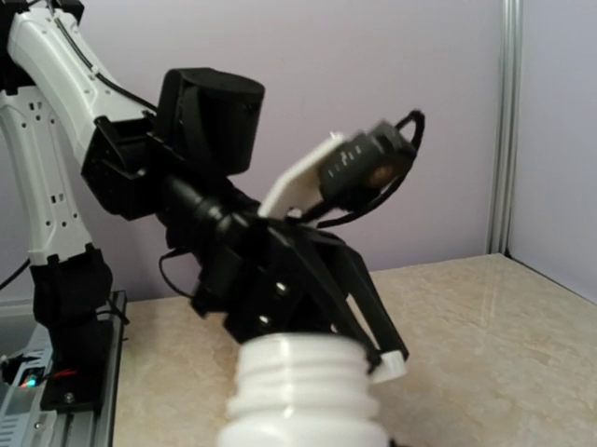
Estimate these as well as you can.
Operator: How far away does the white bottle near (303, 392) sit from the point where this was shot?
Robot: 7.8 centimetres
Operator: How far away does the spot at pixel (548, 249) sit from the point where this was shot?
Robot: 82.6 centimetres
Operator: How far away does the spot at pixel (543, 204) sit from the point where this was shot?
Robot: 82.9 centimetres
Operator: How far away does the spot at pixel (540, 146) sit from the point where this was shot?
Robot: 81.6 centimetres
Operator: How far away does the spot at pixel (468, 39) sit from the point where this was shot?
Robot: 82.0 centimetres
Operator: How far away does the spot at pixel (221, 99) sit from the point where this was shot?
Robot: 28.2 centimetres
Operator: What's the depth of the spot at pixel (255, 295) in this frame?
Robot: 25.3 centimetres
